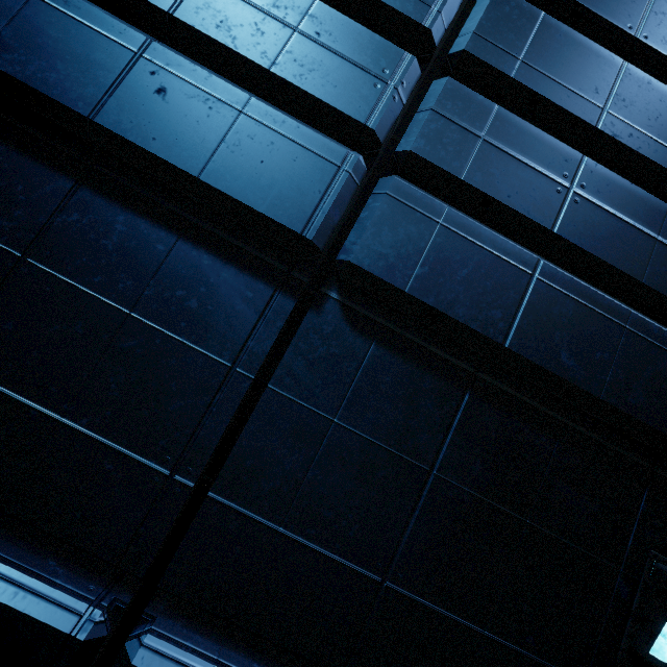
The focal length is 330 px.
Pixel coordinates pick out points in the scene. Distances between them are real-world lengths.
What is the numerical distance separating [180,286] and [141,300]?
26 centimetres

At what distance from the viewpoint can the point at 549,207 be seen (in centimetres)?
238

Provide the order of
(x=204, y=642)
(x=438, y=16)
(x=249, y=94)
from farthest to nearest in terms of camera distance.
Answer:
1. (x=438, y=16)
2. (x=249, y=94)
3. (x=204, y=642)

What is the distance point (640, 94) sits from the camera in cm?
260

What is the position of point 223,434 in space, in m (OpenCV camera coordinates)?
(-0.72, 0.66, 2.18)

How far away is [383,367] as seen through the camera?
2309mm

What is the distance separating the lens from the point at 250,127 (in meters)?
2.19

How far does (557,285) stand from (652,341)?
796mm

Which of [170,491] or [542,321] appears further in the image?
[542,321]

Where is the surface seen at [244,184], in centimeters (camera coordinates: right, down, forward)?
(-57, -95, 214)

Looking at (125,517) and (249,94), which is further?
(249,94)

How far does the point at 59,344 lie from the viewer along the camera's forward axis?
82.2 inches

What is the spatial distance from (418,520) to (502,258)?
1.85 metres

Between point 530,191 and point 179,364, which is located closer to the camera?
point 179,364

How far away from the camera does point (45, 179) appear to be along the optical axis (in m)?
2.21

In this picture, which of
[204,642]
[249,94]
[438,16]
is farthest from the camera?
[438,16]

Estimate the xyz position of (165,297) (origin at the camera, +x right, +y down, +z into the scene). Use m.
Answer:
(-1.11, -0.24, 2.20)

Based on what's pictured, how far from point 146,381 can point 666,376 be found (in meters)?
3.50

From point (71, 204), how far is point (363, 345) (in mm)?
2153

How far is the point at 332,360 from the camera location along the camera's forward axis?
2273 millimetres

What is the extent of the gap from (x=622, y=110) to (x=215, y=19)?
3.07 metres

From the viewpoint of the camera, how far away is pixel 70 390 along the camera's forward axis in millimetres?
2061

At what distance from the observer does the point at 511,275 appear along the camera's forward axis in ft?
7.47
